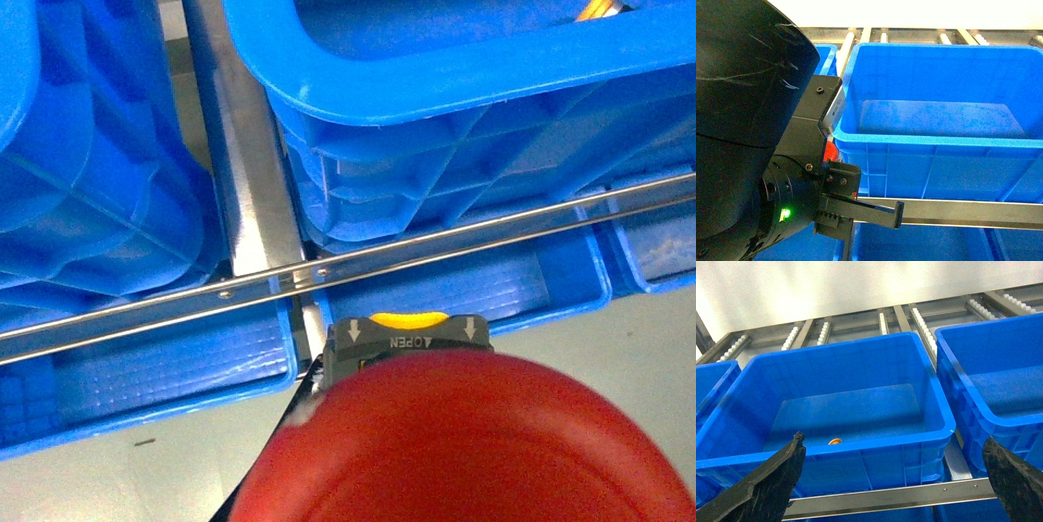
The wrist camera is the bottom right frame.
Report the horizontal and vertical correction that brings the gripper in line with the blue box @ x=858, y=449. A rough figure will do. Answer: Left 3 centimeters, down 14 centimeters
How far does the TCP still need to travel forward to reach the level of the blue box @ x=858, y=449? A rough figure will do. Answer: ~15 centimeters
